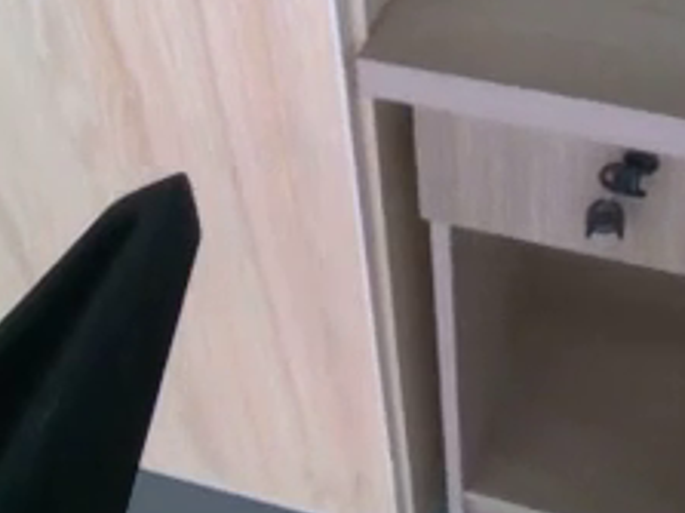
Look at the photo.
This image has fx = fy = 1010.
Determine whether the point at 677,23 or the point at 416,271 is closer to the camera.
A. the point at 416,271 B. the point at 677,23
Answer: B
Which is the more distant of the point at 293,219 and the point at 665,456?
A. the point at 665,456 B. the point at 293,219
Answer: A
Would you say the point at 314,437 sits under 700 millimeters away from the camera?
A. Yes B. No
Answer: B
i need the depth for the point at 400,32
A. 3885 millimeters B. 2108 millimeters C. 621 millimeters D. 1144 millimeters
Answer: C
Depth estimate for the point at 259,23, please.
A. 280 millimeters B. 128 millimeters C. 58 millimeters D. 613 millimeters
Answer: D
